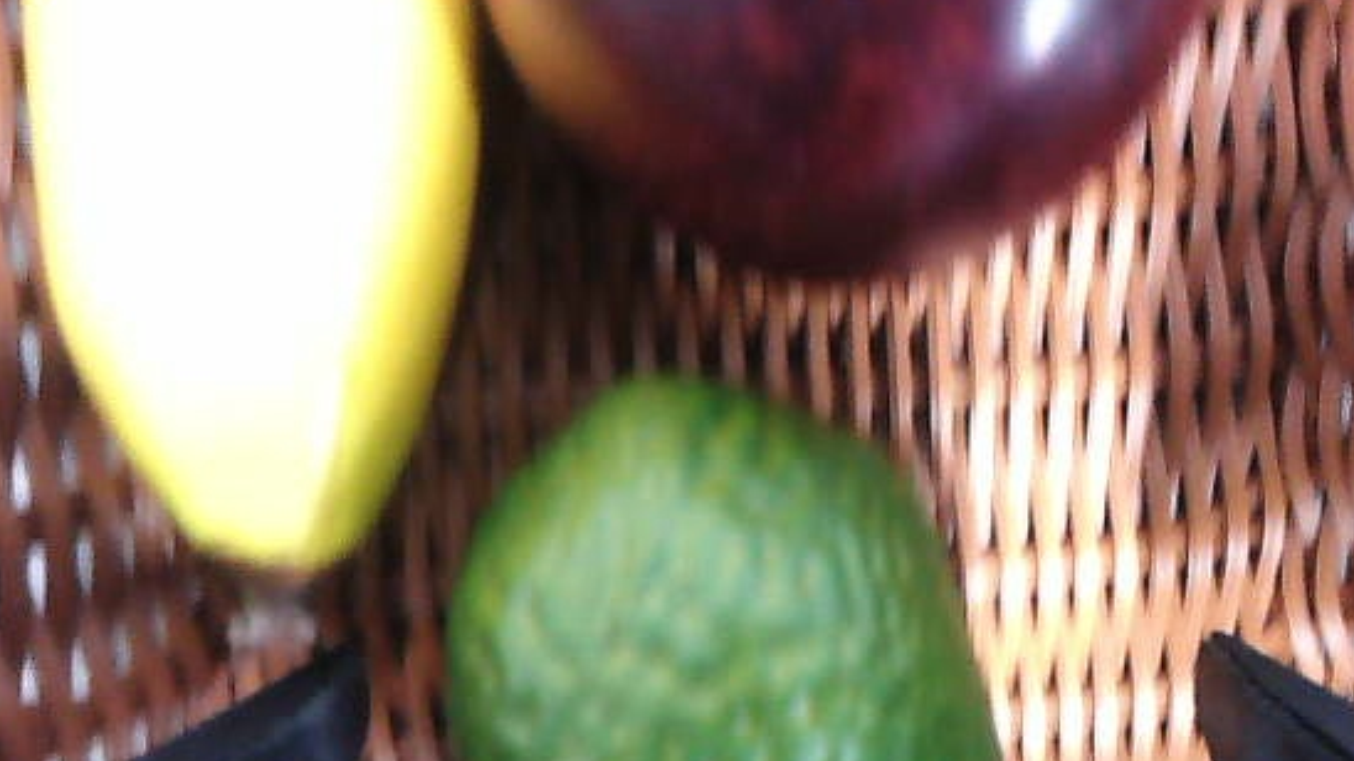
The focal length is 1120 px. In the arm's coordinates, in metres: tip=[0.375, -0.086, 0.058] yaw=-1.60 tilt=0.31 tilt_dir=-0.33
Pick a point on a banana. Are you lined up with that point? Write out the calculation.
Banana: at (238, 154)
Spot straight below the gripper: (795, 670)
Offset right in the picture ~ -0.051 m
Offset up in the picture ~ 0.054 m
Picture right, in the arm's axes = (cos(yaw), sin(yaw)) = (cos(-1.60), sin(-1.60)) = (-0.029, -1.000)
Picture up, in the arm's axes = (-sin(yaw), cos(yaw)) = (1.000, -0.029)
Move = offset right * picture right + offset up * picture up = -0.051 * (-0.029, -1.000) + 0.054 * (1.000, -0.029) = (0.055, 0.049) m
Target = tip + move = (0.375, -0.086) + (0.055, 0.049) = (0.430, -0.037) m
Distance to move = sqrt(0.055**2 + 0.049**2) = 0.074 m
Lined up (within 0.02 m)? 0.074 >= 0.02, so no
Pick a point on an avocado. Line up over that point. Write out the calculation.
Avocado: at (732, 710)
Spot straight below the gripper: (795, 670)
Offset right in the picture ~ -0.008 m
Offset up in the picture ~ 0.005 m, after correcting for the viewing angle (in raw pixels, the point is below the landing spot)
Picture right, in the arm's axes = (cos(yaw), sin(yaw)) = (cos(-1.60), sin(-1.60)) = (-0.029, -1.000)
Picture up, in the arm's axes = (-sin(yaw), cos(yaw)) = (1.000, -0.029)
Move = offset right * picture right + offset up * picture up = -0.008 * (-0.029, -1.000) + 0.005 * (1.000, -0.029) = (0.005, 0.008) m
Target = tip + move = (0.375, -0.086) + (0.005, 0.008) = (0.380, -0.078) m
Distance to move = sqrt(0.005**2 + 0.008**2) = 0.009 m
Lined up already (within 0.02 m)? 0.009 < 0.02, so yes
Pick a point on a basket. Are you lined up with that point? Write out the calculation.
Basket: at (1263, 426)
Spot straight below the gripper: (795, 670)
Offset right in the picture ~ 0.066 m
Offset up in the picture ~ 0.024 m
Picture right, in the arm's axes = (cos(yaw), sin(yaw)) = (cos(-1.60), sin(-1.60)) = (-0.029, -1.000)
Picture up, in the arm's axes = (-sin(yaw), cos(yaw)) = (1.000, -0.029)
Move = offset right * picture right + offset up * picture up = 0.066 * (-0.029, -1.000) + 0.024 * (1.000, -0.029) = (0.022, -0.067) m
Target = tip + move = (0.375, -0.086) + (0.022, -0.067) = (0.397, -0.153) m
Distance to move = sqrt(0.022**2 + (-0.067)**2) = 0.071 m
Lined up (within 0.02 m)? 0.071 >= 0.02, so no
